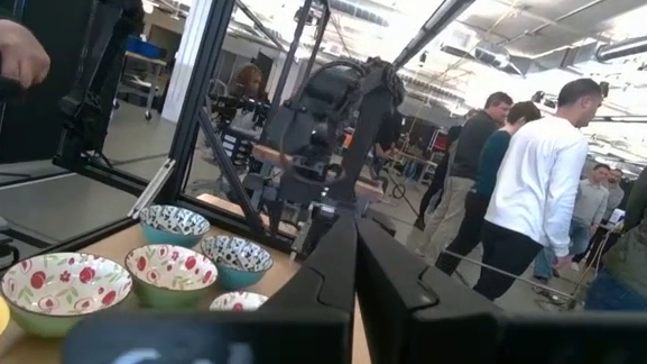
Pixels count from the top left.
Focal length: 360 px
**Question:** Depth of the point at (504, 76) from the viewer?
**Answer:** 171.0 inches

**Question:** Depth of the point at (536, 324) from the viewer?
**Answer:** 1.4 inches

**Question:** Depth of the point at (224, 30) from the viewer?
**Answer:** 30.5 inches

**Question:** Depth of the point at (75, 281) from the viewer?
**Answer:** 16.5 inches

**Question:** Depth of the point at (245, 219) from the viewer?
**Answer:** 32.6 inches

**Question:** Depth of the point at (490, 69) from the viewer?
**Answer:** 171.5 inches

